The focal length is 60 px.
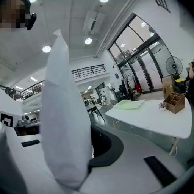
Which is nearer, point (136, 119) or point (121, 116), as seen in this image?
point (136, 119)

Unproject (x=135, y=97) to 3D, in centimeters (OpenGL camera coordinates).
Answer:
(242.1, -1.1, -332.4)

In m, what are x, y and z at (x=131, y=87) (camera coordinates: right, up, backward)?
(2.109, 0.610, -3.290)

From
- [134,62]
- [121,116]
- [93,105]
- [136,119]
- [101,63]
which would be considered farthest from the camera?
[101,63]

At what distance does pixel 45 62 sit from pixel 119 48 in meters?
5.731

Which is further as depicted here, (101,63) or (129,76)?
(101,63)

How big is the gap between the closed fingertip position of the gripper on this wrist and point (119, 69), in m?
5.017

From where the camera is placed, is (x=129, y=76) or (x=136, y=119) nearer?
(x=136, y=119)

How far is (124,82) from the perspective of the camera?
12.152ft

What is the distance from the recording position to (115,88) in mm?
5049

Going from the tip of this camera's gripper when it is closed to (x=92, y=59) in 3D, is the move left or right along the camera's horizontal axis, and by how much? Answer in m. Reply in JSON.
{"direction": "left", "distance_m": 0.369}

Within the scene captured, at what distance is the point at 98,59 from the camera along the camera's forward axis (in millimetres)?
5185

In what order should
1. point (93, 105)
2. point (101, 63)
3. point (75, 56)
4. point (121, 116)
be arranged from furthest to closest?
point (101, 63)
point (75, 56)
point (93, 105)
point (121, 116)

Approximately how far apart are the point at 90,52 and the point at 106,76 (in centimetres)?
290.6

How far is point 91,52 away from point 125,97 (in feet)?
16.521

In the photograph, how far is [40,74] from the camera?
3046mm

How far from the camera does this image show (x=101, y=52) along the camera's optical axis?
462.1 cm

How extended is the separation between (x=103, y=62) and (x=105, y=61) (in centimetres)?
35.6

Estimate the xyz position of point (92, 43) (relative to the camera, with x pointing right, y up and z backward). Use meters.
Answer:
(-0.302, 4.792, -4.026)

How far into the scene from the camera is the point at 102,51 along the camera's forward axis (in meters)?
4.466

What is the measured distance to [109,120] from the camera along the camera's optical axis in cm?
234.5

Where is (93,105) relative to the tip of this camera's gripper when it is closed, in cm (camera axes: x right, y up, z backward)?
(-11.9, -34.1, -241.0)

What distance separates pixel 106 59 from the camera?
456.9 centimetres

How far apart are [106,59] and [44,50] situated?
5.005 meters

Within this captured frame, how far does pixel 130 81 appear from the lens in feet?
10.890

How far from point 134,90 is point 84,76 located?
3.645 meters

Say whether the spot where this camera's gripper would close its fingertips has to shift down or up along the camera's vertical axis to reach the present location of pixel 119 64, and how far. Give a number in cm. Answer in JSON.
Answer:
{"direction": "up", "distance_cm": 257.0}
